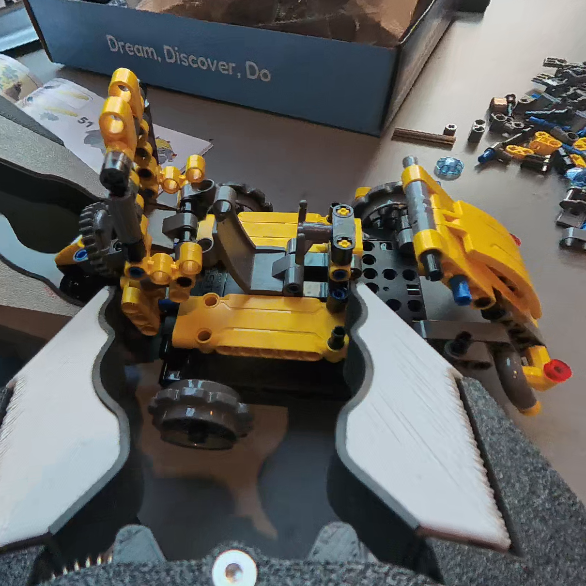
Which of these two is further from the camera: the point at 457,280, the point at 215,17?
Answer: point at 215,17
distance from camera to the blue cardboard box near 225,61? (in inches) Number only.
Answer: 11.6
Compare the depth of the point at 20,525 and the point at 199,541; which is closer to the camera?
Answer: point at 20,525
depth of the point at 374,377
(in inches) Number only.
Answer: 3.7
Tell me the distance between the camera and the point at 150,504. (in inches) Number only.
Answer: 5.5
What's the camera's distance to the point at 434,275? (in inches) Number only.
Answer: 5.0
